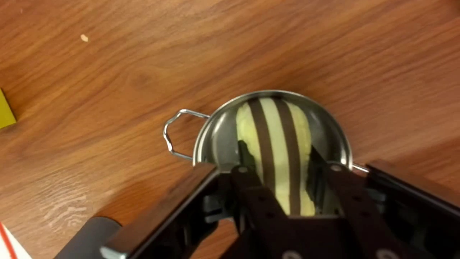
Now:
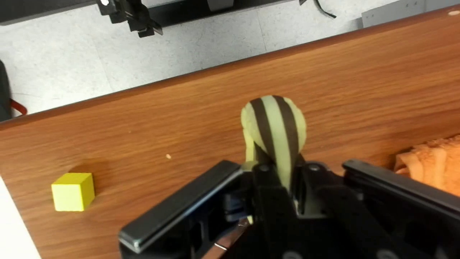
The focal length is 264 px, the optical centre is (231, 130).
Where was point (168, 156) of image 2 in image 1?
[84, 37]
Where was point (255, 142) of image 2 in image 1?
moved
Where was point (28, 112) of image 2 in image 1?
hidden
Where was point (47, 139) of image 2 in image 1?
out of view
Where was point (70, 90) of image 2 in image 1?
hidden
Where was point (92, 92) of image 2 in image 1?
hidden
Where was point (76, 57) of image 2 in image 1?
hidden
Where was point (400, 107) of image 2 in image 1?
out of view
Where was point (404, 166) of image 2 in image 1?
out of view
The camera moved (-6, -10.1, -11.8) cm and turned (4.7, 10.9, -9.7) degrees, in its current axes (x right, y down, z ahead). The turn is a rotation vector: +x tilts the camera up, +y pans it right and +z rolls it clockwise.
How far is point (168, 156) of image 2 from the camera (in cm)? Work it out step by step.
Match in image 1: (84, 37)
Lens distortion: small
Without the rotation = (84, 37) rotated by (-4.7, -10.9, 9.7) degrees = (35, 20)
Disparity in y = 20 − 156 = -136 px
Pixels from centre = 20 − 130 = -110 px
Depth = (focal length × move down − pixels from centre × move ahead) / disparity = (264 × (-10.1) − (-110) × (-11.8)) / (-136) = (-2666.4 − 1298) / (-136) = -3964.4 / (-136) = 29.2 cm
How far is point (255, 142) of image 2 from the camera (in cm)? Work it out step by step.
Match in image 1: it moved, so can't triangulate
Estimated depth ≈ 15.0 cm
